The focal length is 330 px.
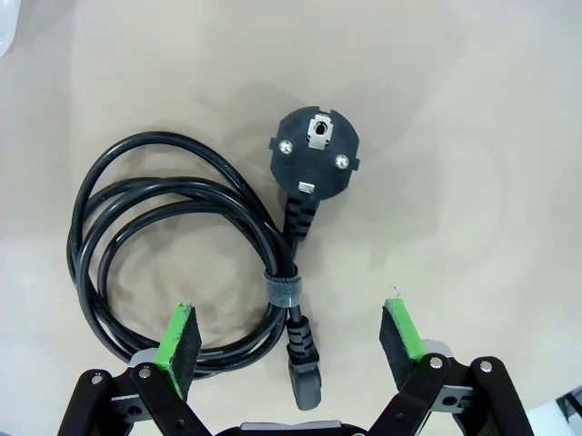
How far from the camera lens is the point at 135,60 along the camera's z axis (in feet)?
0.43

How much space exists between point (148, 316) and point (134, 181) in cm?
8.1

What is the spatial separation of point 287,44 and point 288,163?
0.06 metres

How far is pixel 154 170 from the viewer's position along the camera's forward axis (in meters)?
0.15

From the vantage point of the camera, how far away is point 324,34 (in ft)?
0.44

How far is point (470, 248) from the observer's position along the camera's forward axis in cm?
17.9

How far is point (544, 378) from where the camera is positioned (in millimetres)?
244

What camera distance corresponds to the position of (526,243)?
7.20 inches

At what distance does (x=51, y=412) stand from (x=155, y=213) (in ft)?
0.79

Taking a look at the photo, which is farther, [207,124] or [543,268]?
[543,268]

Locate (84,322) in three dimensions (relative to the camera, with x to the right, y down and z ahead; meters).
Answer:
(-0.130, 0.062, 0.174)

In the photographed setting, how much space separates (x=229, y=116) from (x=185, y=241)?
6.6cm

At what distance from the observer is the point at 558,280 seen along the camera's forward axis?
199 mm

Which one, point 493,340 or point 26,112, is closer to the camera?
point 26,112

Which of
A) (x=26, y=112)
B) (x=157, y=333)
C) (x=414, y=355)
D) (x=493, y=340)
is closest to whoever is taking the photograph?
(x=414, y=355)

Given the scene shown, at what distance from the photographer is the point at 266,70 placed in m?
0.14

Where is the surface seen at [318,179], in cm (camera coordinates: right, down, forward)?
(1.1, -1.7, 12.6)
